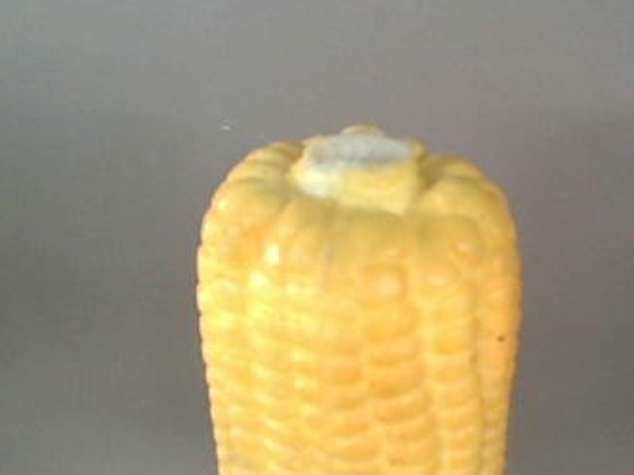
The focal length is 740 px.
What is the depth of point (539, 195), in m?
0.333
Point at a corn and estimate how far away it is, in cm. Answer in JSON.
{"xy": [359, 292], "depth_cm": 9.4}
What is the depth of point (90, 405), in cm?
39.0
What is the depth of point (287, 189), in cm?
10.4
